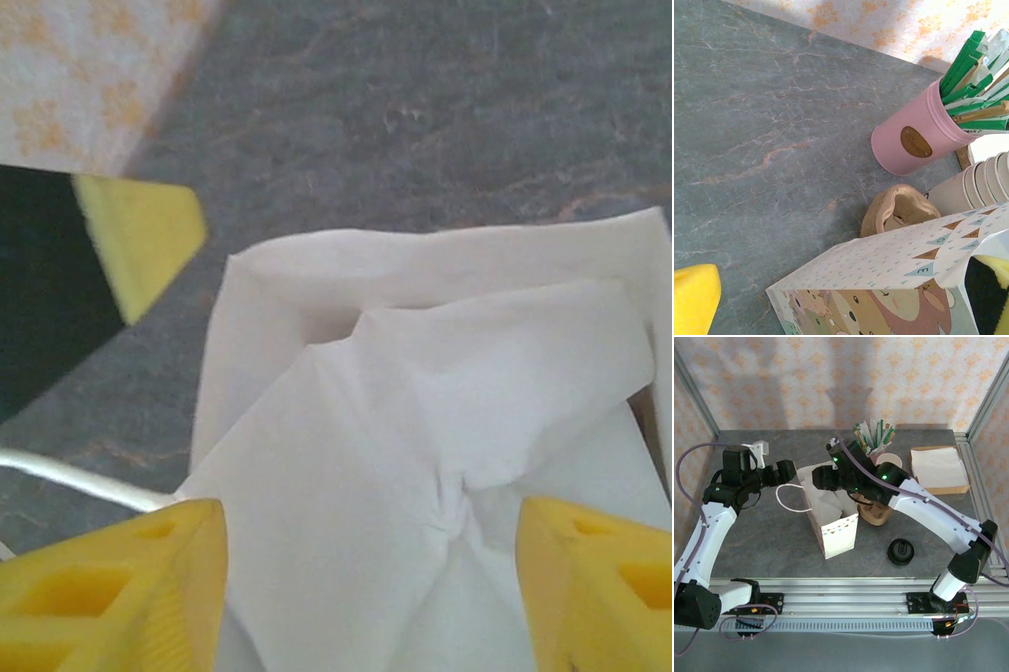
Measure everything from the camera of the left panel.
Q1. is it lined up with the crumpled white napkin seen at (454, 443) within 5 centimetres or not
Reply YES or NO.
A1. NO.

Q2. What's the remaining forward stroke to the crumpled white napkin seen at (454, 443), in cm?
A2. 10.2

